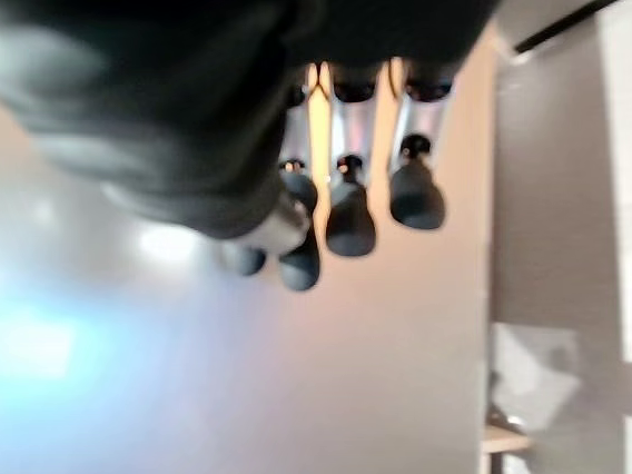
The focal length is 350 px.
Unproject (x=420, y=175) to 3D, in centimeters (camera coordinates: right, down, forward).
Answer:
(3.7, -2.2, 13.1)

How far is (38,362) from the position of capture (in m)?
0.174

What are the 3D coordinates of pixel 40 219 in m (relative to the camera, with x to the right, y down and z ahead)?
(-0.147, -0.009, 0.181)

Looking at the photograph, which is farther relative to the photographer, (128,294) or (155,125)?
(128,294)

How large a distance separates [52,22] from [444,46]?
0.070 meters

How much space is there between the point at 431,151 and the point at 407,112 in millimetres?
19

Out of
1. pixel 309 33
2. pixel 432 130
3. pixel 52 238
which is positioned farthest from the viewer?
pixel 52 238

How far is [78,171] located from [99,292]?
16.2 centimetres

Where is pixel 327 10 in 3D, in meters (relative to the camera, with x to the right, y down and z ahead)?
(0.002, -0.038, 0.063)

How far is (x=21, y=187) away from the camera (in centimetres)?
17.9

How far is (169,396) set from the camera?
0.678ft

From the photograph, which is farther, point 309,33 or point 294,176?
point 294,176

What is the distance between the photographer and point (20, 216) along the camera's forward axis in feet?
0.582

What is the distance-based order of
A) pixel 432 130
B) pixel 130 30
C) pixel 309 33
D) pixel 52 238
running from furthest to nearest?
pixel 52 238 → pixel 432 130 → pixel 309 33 → pixel 130 30

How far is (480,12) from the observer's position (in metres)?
0.073

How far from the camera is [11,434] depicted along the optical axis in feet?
0.535

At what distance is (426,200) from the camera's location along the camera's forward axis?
127 mm

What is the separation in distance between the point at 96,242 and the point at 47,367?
0.072m

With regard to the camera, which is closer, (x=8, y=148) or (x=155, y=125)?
(x=155, y=125)

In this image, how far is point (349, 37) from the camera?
2.76 inches

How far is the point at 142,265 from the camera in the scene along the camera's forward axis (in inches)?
8.12

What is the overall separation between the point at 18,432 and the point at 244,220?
0.630 feet

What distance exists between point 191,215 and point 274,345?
0.200 metres
